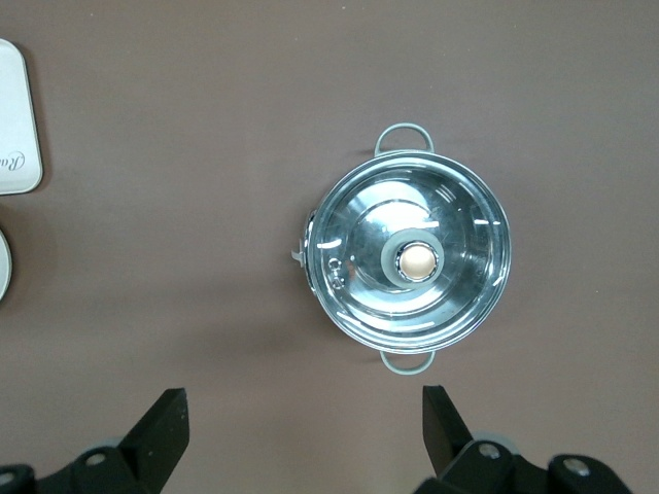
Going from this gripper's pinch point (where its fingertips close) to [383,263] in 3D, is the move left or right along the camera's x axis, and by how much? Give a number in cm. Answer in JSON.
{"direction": "right", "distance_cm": 6.9}

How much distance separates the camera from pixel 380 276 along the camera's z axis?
54.3 cm

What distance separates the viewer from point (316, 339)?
62.5cm

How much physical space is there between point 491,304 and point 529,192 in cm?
21.9

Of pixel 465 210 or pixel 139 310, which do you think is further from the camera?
pixel 139 310

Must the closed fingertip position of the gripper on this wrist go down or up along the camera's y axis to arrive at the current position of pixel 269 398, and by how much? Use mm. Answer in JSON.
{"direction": "down", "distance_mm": 180}

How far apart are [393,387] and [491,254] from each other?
0.273 m

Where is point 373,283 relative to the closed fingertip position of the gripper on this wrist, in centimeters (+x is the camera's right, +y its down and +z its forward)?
(6.7, -1.2, 38.3)

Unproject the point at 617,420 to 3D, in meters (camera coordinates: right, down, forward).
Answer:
(0.457, 0.275, 0.632)

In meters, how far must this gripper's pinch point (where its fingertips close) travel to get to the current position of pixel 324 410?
0.513

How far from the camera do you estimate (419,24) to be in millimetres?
578

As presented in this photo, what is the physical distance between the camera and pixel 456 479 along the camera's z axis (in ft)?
0.302

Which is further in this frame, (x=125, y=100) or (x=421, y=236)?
(x=125, y=100)

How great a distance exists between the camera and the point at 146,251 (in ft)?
2.018

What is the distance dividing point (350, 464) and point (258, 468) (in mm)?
150

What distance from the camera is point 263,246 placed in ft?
2.007

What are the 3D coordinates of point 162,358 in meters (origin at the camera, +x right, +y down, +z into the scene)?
(-0.270, 0.175, 0.630)

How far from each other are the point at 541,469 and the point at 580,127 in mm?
627

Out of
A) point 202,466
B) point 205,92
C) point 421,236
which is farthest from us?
point 202,466

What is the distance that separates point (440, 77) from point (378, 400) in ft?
1.657

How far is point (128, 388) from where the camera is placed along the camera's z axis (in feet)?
2.084

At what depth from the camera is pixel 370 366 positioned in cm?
62.9

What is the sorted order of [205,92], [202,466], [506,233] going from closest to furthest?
[506,233]
[205,92]
[202,466]

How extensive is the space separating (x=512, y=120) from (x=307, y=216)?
1.107ft

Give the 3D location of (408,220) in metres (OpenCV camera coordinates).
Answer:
(0.109, -0.040, 0.571)

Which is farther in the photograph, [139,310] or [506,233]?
[139,310]

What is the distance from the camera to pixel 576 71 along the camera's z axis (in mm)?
582
